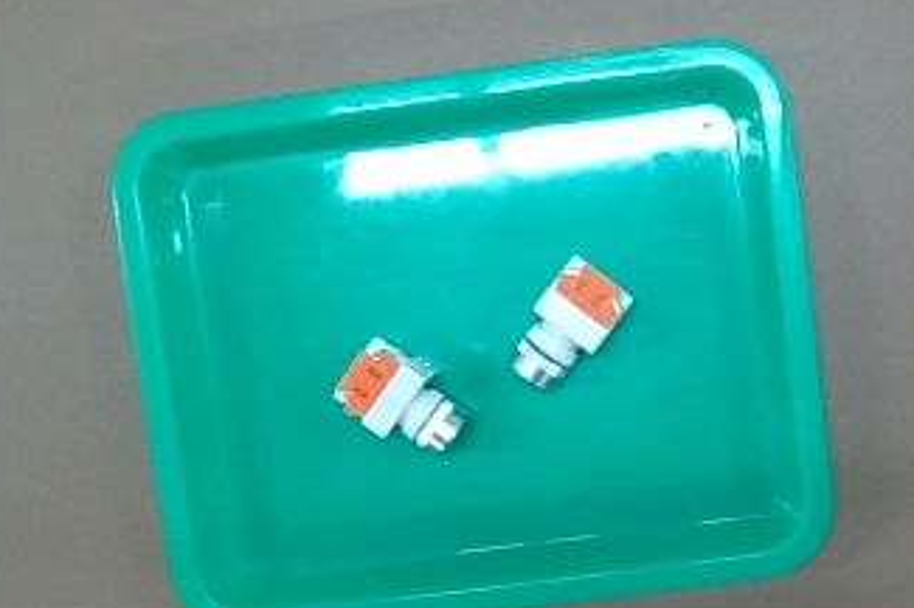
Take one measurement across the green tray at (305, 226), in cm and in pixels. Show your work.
True size ≈ 33.0 cm
Edge pixels: (142, 384), (811, 300)
Apparent size = √((811 − 142)² + (384 − 300)²) = 674 px
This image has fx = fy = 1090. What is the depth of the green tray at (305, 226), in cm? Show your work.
Distance from the camera = focal length × true size ÷ apparent size = 1090 × 33.0 ÷ 674 = 53.4 cm
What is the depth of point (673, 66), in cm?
52.5
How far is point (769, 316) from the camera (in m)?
0.548
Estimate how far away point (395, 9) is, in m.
0.550
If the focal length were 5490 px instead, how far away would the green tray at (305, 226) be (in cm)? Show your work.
Distance from the camera = focal length × true size ÷ apparent size = 5490 × 33.0 ÷ 674 = 268.8 cm
